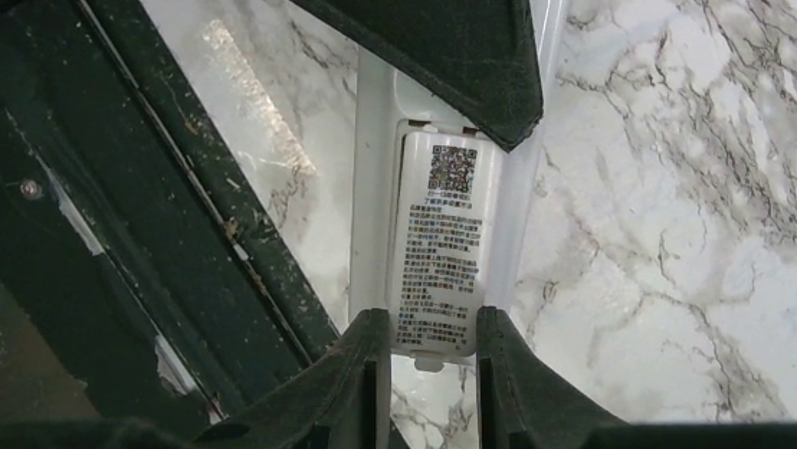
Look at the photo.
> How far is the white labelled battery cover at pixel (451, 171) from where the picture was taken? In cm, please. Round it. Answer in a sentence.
Looking through the camera, the white labelled battery cover at pixel (451, 171) is about 14 cm away.
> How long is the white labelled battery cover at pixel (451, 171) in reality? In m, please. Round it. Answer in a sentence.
The span of the white labelled battery cover at pixel (451, 171) along its longest direction is 0.06 m.
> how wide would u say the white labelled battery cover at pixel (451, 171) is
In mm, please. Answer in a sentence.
A gripper closing on the white labelled battery cover at pixel (451, 171) needs an opening of about 24 mm.
